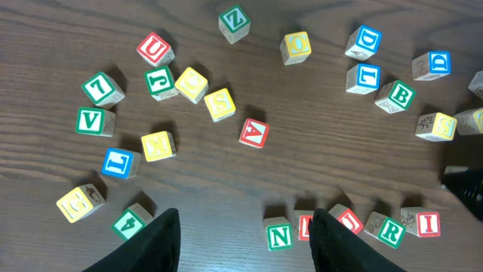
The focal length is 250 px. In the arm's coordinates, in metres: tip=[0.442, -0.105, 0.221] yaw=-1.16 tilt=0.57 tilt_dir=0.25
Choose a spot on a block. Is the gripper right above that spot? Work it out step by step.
Block: at (83, 200)
Where the gripper would land: (224, 180)
Offset right in the picture ≈ -0.160 m
Offset up in the picture ≈ -0.021 m
Picture right, in the arm's axes = (cos(yaw), sin(yaw)) = (cos(-1.16), sin(-1.16)) = (0.399, -0.917)
Picture up, in the arm's axes = (-sin(yaw), cos(yaw)) = (0.917, 0.399)
Move = offset right × picture right + offset up × picture up = -0.160 × (0.399, -0.917) + (-0.021) × (0.917, 0.399) = (-0.083, 0.138) m
Goal = tip + move = (0.442, -0.105) + (-0.083, 0.138) = (0.359, 0.033) m
Length of the move = √((-0.083)² + 0.138²) = 0.161 m
Lined up (within 0.02 m)? 0.161 ≥ 0.02, so no
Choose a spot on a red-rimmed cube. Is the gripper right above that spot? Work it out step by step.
Red-rimmed cube: at (253, 134)
Where the gripper would land: (224, 180)
Offset right in the picture ≈ 0.033 m
Offset up in the picture ≈ 0.055 m
Picture right, in the arm's axes = (cos(yaw), sin(yaw)) = (cos(-1.16), sin(-1.16)) = (0.399, -0.917)
Picture up, in the arm's axes = (-sin(yaw), cos(yaw)) = (0.917, 0.399)
Move = offset right × picture right + offset up × picture up = 0.033 × (0.399, -0.917) + 0.055 × (0.917, 0.399) = (0.064, -0.008) m
Goal = tip + move = (0.442, -0.105) + (0.064, -0.008) = (0.506, -0.113) m
Length of the move = √(0.064² + (-0.008)²) = 0.064 m
Lined up (within 0.02 m)? 0.064 ≥ 0.02, so no
